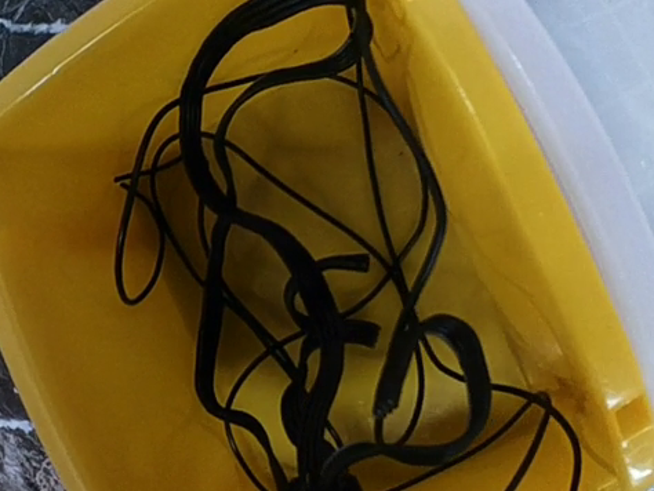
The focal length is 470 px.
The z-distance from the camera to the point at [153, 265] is 15.3 cm.
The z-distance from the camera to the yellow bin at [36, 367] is 8.8 cm.
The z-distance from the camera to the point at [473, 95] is 7.5 cm.
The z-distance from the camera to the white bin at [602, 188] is 7.1 cm.
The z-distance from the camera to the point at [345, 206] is 15.3 cm.
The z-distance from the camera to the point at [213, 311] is 15.1 cm.
